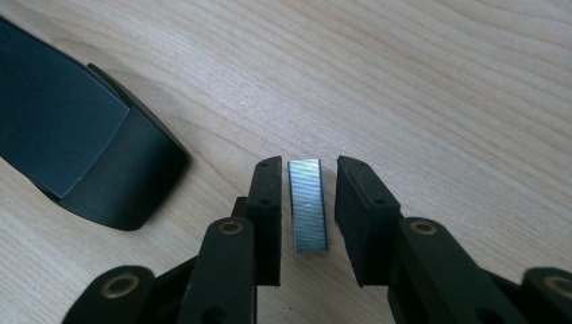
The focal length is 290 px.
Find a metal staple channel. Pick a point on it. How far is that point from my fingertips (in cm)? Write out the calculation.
Where the fingertips would meet: at (308, 179), depth ≈ 11.2 cm
Metal staple channel: at (304, 169), depth ≈ 9.9 cm
Forward = object depth − fingertip depth = 9.9 − 11.2 = -1.3 cm
Right of the fingertips ≈ -0.3 cm
Down from the fingertips ≈ -0.4 cm
Straight-line distance = √(forward² + right² + down²) = √((-1.3)² + (-0.3)² + (-0.4)²) = 1.4 cm
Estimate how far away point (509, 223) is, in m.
0.115
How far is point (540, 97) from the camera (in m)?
0.121
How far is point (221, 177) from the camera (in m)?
0.124
